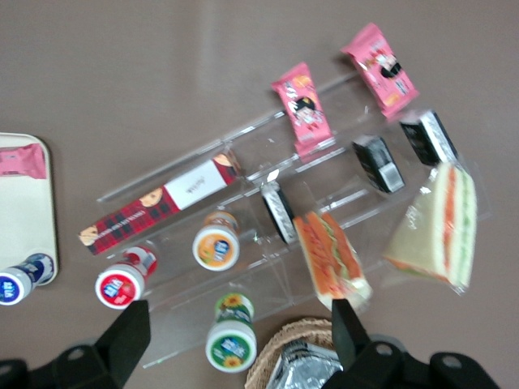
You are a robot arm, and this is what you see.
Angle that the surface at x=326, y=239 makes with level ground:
65 degrees
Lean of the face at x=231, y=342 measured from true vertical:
84 degrees
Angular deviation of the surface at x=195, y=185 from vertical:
88 degrees
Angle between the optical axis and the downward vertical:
12 degrees
